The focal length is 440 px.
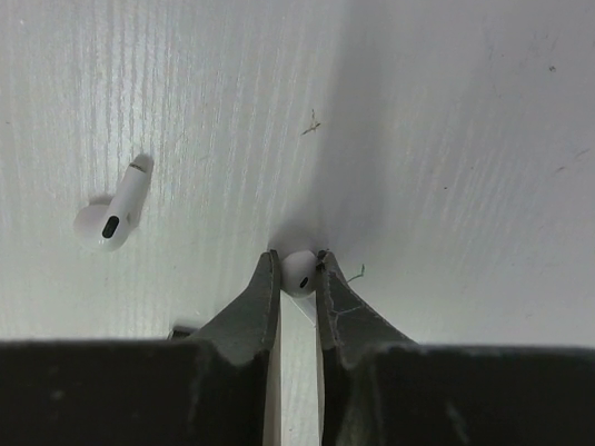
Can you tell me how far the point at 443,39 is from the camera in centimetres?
11.9

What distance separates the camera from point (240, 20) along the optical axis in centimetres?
11.7

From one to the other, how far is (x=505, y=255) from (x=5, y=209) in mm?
172

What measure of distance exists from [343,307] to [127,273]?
9.3 cm

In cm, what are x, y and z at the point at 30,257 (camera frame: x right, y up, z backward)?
(-9.4, -1.2, -15.3)

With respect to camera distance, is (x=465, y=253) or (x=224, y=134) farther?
(x=465, y=253)

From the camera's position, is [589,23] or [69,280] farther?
[69,280]

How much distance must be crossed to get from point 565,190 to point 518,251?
2.6 centimetres

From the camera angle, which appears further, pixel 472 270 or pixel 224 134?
pixel 472 270

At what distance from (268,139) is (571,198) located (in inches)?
4.02

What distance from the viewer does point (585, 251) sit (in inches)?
5.98

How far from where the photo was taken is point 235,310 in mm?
94

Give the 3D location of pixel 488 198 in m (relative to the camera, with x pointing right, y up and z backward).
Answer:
(0.063, 0.008, -0.142)

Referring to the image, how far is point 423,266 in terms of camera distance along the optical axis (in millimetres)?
155

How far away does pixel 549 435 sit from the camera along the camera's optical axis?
30mm

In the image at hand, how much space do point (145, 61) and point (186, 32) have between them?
0.015 m

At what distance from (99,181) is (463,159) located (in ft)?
0.381

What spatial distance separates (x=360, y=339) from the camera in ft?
0.256

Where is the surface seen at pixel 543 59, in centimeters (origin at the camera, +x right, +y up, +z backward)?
(7.1, 4.7, -12.1)

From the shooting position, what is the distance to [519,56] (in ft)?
0.395

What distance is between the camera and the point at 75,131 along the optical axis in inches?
5.18
